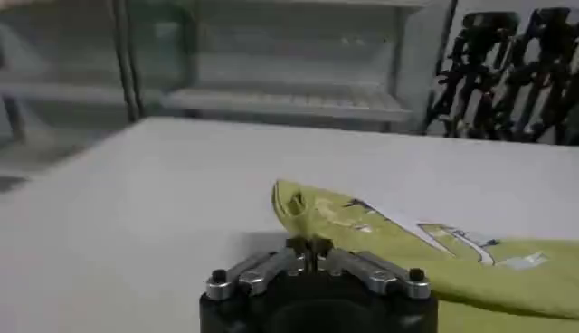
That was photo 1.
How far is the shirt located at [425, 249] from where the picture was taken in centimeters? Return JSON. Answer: {"answer_cm": 28}
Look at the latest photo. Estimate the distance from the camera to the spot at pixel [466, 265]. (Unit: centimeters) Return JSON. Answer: {"answer_cm": 26}
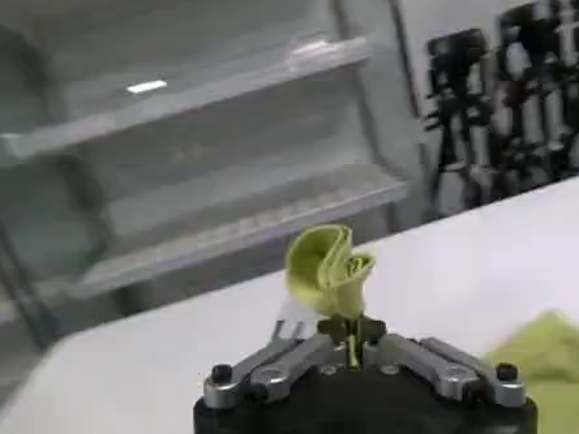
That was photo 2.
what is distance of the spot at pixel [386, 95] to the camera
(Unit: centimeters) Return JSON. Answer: {"answer_cm": 109}
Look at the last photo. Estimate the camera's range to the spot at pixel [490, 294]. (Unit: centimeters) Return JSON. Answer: {"answer_cm": 44}
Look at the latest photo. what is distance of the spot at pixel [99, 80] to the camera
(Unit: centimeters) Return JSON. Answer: {"answer_cm": 134}
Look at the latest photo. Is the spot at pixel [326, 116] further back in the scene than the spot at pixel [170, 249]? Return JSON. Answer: {"answer": true}
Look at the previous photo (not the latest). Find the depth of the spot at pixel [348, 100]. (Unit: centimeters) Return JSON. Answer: {"answer_cm": 113}
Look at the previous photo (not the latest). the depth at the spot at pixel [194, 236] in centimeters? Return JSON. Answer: {"answer_cm": 30}
